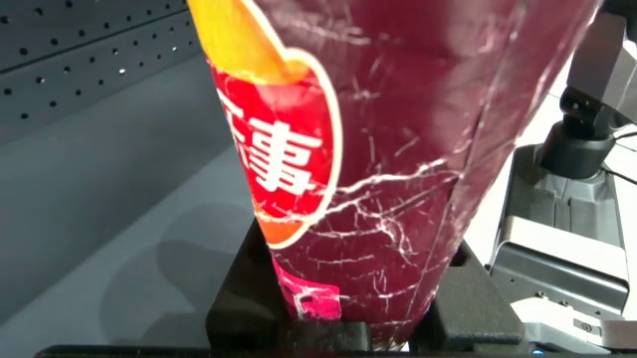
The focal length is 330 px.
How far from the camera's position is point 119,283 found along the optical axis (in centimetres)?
21.0

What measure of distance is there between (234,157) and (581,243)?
448 mm

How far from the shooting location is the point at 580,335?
35.0cm

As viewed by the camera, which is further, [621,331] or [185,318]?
[621,331]

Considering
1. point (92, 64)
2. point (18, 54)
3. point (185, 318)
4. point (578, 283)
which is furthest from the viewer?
point (578, 283)

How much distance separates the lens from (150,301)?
20.5 centimetres

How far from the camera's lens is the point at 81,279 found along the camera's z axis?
0.683ft

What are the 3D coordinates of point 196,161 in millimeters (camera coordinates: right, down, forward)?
(-110, -20, 295)

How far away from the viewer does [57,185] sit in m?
0.255

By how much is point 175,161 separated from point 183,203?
0.051 m

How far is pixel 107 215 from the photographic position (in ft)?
0.800

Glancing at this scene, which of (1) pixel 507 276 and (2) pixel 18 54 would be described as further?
(1) pixel 507 276

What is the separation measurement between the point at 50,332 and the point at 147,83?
272 mm

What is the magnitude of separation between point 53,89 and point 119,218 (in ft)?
0.501

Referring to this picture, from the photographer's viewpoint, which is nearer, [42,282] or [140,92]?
[42,282]

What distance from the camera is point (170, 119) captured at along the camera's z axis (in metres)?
0.330

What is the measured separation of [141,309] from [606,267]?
0.501 metres

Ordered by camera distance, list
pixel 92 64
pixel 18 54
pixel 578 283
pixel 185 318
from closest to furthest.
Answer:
pixel 185 318
pixel 18 54
pixel 92 64
pixel 578 283

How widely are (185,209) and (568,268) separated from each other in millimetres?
448

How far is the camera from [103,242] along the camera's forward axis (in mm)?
228

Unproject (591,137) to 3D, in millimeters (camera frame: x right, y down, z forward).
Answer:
(381, -64, 449)

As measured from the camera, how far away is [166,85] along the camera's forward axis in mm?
371

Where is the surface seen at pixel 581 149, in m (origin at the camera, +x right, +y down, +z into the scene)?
(0.379, -0.049, 0.464)
